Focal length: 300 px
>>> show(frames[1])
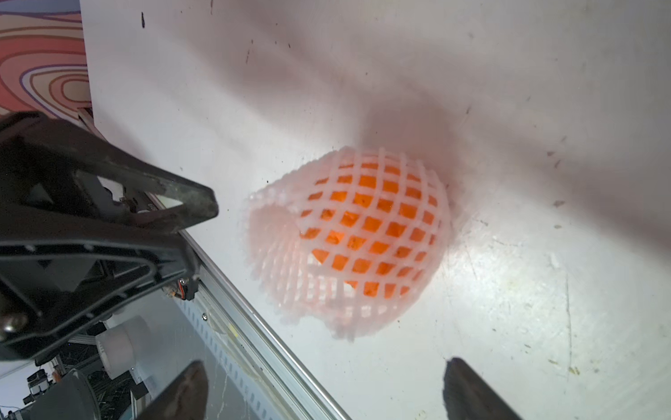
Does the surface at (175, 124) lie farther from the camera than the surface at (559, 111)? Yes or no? Yes
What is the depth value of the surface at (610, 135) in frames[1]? 0.117 m
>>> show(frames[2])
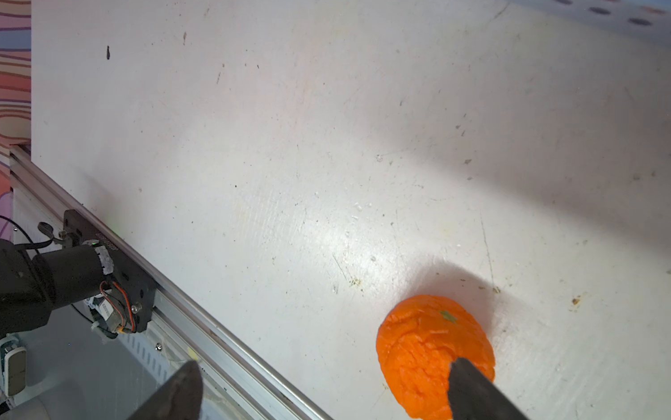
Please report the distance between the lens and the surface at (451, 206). 0.192 m
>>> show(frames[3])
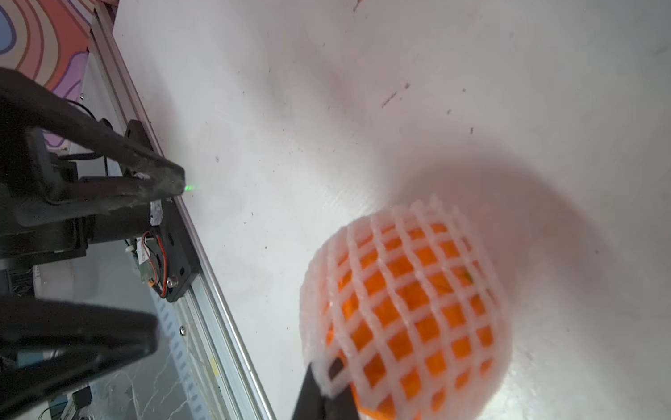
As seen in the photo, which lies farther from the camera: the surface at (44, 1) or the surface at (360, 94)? The surface at (44, 1)
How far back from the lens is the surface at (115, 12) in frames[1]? 0.347 m
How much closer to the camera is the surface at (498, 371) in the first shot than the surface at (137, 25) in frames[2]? 0.141 m
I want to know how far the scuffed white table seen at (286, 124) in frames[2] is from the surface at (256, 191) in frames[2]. 0.062 m
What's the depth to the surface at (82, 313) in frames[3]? 0.098 m
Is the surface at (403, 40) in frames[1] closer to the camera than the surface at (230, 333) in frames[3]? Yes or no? Yes
